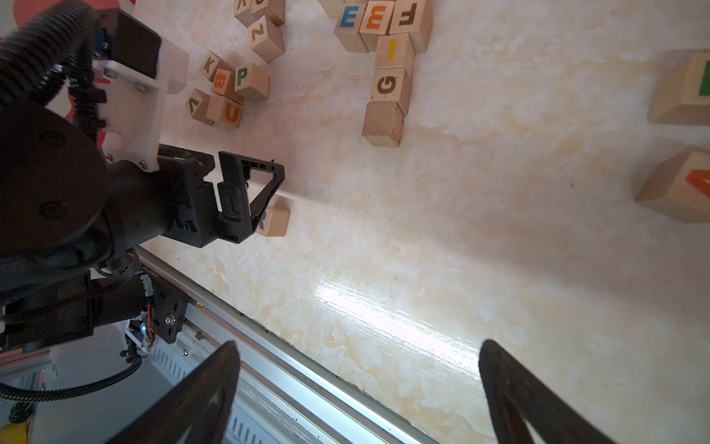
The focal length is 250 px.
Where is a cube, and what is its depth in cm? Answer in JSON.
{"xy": [252, 77], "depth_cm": 30.9}
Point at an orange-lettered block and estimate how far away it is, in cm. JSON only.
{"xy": [375, 31], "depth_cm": 23.7}
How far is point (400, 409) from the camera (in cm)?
22.8
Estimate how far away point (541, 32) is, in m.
0.206
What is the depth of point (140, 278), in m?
0.380
